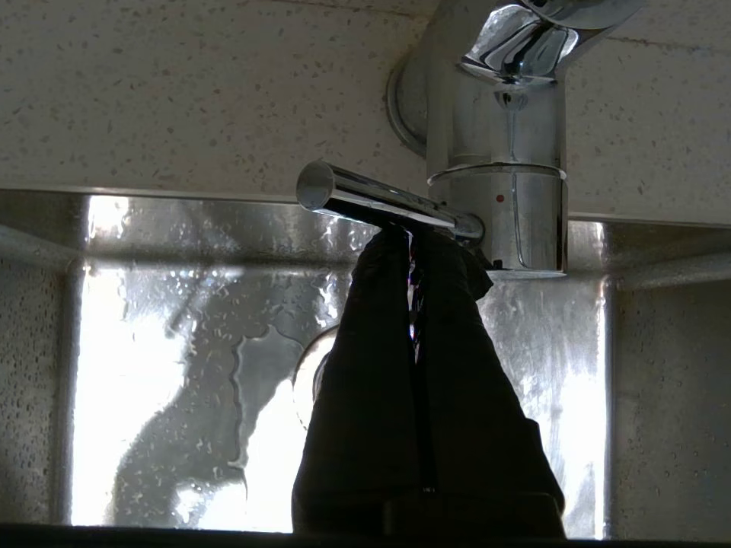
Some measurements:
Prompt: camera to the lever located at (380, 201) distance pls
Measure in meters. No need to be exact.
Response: The lever located at (380, 201) sits about 0.13 meters away.

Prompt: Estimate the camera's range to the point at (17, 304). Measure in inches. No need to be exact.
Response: Estimated at 13 inches.

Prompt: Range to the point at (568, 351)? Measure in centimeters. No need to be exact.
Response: 47 centimeters from the camera.

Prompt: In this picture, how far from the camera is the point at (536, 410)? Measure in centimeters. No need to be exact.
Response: 46 centimeters, roughly.

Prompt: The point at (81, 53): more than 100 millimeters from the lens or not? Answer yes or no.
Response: yes

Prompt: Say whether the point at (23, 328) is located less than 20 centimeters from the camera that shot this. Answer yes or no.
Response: no

